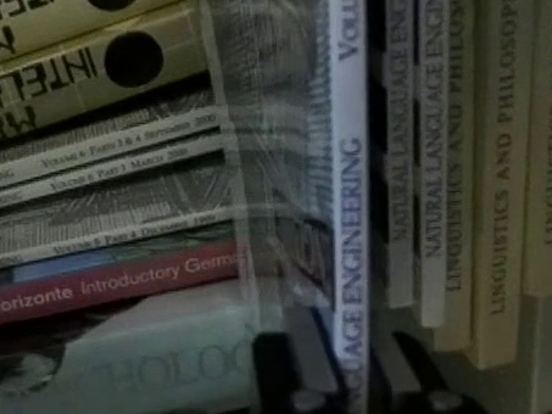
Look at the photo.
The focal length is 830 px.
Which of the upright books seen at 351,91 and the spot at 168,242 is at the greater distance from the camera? the spot at 168,242
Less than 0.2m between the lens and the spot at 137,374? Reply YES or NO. NO
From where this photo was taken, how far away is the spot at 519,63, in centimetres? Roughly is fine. ~18cm
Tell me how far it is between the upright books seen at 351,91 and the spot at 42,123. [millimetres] ~222mm
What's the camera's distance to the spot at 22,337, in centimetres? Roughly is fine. ~30cm
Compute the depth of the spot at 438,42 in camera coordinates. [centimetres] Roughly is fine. ~17cm
